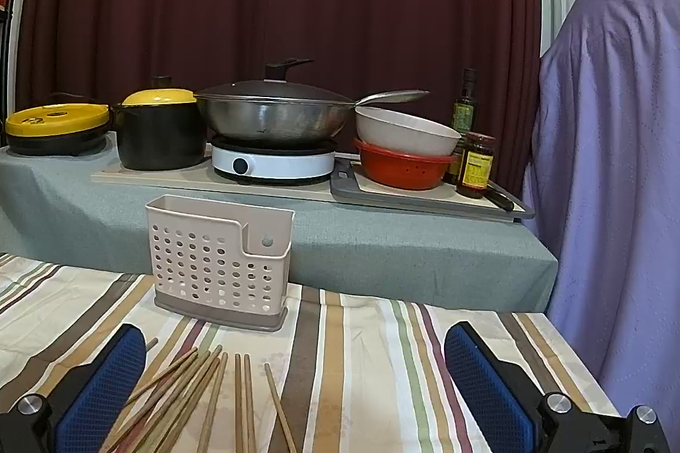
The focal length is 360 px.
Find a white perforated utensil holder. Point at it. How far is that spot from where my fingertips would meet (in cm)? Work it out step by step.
Where the fingertips would meet: pixel (298, 325), depth: about 12.9 cm
White perforated utensil holder: pixel (218, 256), depth: about 42.7 cm
Ahead = object depth - fingertip depth = 42.7 - 12.9 = 29.8 cm
Right of the fingertips: about -9.3 cm
Down from the fingertips: about 0.1 cm
Distance = sqrt(ahead^2 + right^2 + down^2) = sqrt(29.8^2 + (-9.3)^2 + 0.1^2) = 31.2 cm
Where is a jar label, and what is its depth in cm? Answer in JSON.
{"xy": [477, 168], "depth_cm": 65.5}
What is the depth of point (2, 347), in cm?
32.5
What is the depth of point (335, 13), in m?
0.91
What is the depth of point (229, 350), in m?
0.41
